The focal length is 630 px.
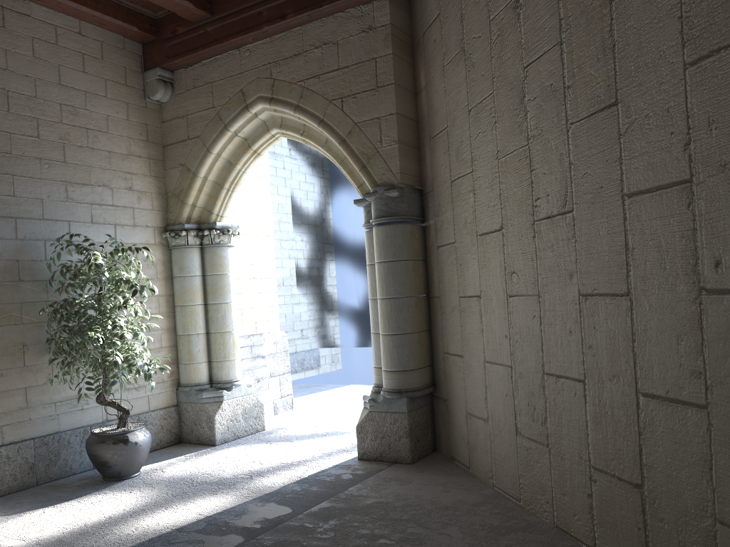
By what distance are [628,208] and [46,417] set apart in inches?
147

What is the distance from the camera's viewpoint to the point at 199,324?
197 inches

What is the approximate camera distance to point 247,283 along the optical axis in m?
5.83

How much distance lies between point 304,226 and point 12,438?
140 inches

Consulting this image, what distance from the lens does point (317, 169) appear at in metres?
6.56

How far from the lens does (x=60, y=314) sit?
389 cm

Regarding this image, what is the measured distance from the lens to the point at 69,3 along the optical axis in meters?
4.22

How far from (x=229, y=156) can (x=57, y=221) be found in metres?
1.33

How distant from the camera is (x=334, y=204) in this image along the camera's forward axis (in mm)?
6462

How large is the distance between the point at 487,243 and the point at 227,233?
250 cm

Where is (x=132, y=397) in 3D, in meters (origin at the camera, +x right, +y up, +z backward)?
(-1.73, -0.70, -4.70)

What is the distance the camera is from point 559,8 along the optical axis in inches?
98.0

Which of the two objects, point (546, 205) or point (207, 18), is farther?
point (207, 18)

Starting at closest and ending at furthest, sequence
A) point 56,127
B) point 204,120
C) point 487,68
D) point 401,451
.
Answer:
point 487,68
point 401,451
point 56,127
point 204,120

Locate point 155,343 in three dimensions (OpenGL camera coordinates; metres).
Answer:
(-1.63, -0.32, -4.89)

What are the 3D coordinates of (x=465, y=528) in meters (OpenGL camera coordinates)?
(0.45, -1.02, -2.84)

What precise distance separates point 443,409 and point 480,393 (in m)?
0.62

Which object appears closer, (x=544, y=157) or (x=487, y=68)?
(x=544, y=157)

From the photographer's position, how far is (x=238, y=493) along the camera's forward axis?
11.8 ft

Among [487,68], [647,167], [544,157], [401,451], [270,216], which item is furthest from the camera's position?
[270,216]

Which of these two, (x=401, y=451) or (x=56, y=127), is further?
(x=56, y=127)

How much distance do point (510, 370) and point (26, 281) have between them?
10.1 ft

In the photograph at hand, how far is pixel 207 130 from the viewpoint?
4.80 metres
